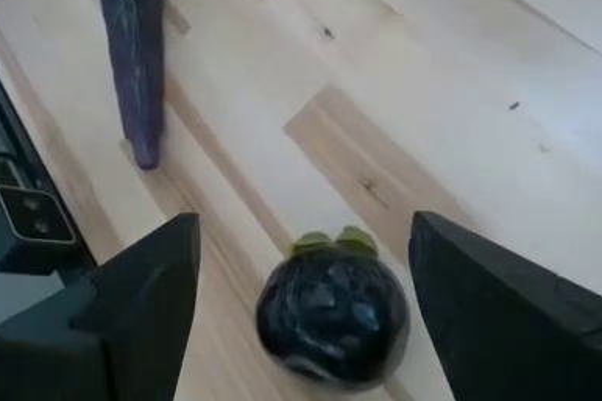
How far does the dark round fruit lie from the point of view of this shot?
20.1 centimeters
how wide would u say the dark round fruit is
6.2 centimeters
